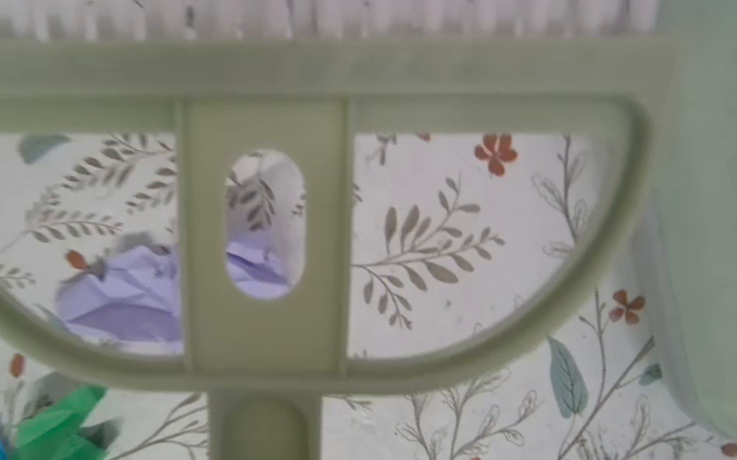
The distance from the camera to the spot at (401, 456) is 224 mm.
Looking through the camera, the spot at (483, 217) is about 229 mm away.
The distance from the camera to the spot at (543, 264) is 232 mm.
